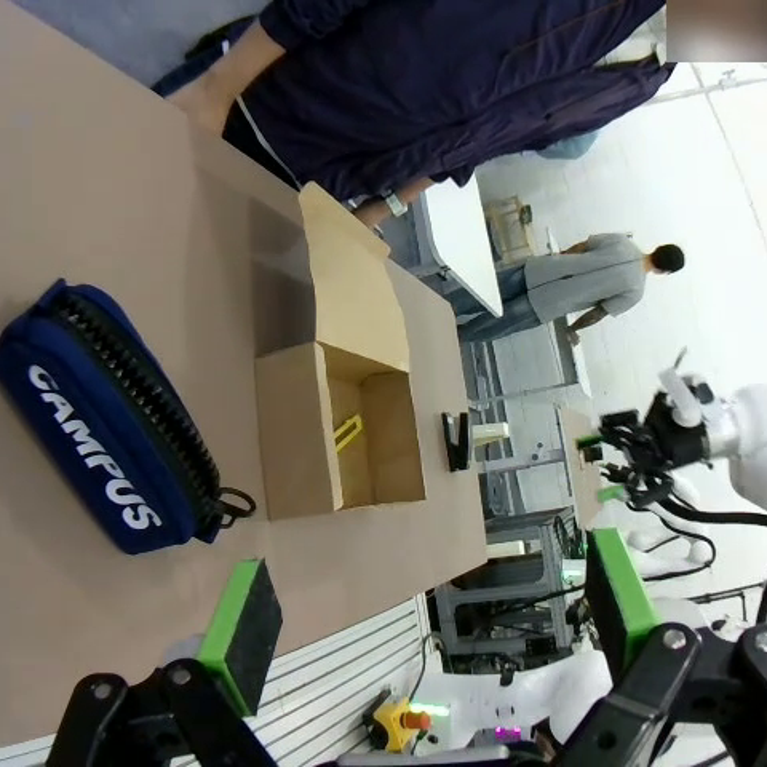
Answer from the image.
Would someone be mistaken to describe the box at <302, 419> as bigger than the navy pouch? no
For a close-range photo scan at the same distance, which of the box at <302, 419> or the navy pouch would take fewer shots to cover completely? the navy pouch
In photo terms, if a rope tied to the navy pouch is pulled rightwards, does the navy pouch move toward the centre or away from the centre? toward the centre
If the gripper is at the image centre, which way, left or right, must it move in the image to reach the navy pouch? left
